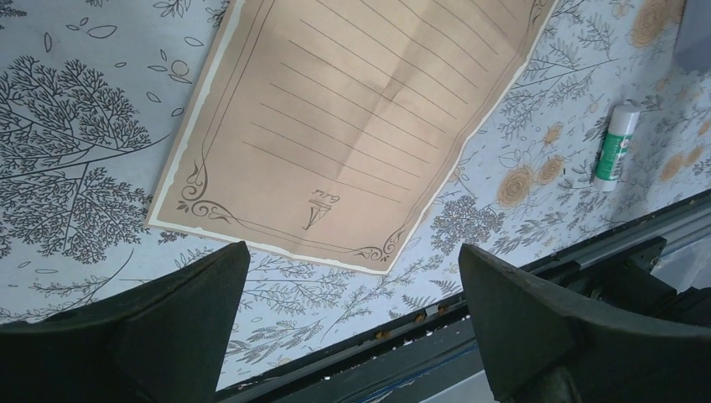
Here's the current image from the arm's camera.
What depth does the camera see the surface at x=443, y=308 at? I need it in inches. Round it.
15 in
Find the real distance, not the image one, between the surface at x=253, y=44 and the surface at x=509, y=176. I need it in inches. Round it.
9 in
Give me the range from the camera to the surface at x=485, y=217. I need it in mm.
326 mm
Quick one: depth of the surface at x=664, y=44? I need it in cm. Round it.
32 cm
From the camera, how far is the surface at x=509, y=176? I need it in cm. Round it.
31 cm
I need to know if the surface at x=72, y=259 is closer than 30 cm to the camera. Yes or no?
yes
